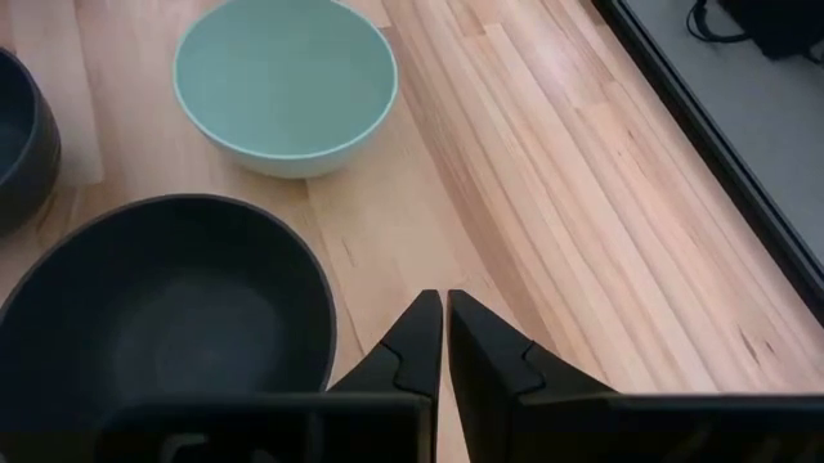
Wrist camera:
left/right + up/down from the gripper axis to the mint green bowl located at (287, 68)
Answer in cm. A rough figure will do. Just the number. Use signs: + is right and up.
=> [-11, 6]
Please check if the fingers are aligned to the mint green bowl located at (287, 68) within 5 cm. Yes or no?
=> no
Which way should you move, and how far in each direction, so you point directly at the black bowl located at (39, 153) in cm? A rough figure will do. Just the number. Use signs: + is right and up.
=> [-23, 1]
